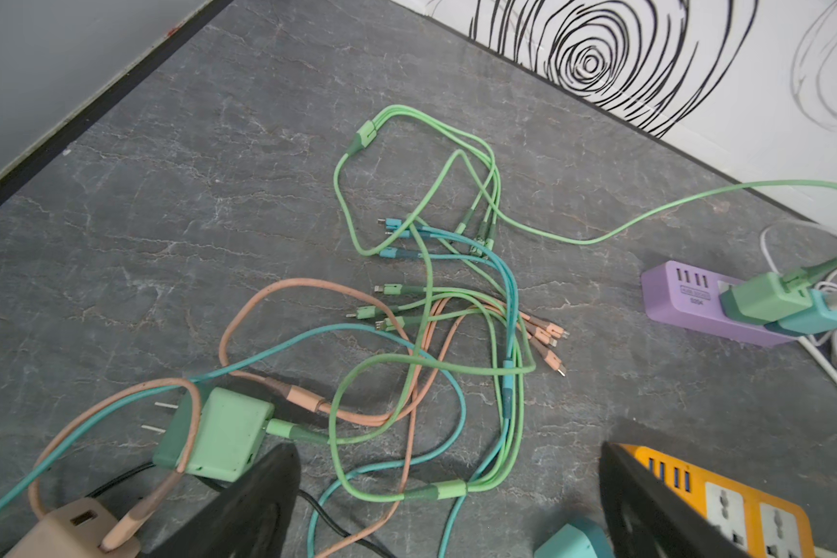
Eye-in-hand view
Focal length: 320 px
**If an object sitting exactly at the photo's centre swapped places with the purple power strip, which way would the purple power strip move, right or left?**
Left

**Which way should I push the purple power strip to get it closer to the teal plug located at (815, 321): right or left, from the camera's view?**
Right

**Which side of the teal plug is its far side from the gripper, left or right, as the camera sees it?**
Right

